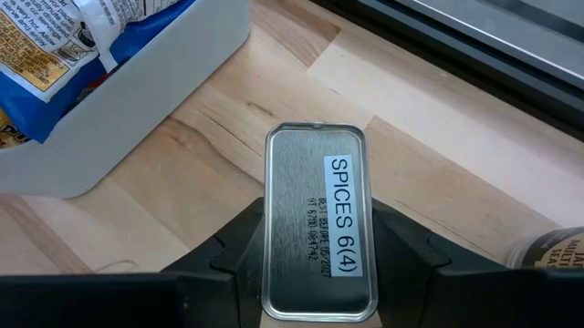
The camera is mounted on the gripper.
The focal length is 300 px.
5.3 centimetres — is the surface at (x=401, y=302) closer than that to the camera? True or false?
False.
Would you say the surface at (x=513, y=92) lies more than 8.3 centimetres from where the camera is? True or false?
True.
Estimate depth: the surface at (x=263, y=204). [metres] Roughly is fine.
Roughly 0.10 metres.
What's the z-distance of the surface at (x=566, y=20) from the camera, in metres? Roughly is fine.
Roughly 0.18 metres.
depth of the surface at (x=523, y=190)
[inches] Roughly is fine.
Roughly 6 inches.
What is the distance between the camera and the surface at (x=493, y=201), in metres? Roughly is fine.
Roughly 0.16 metres.
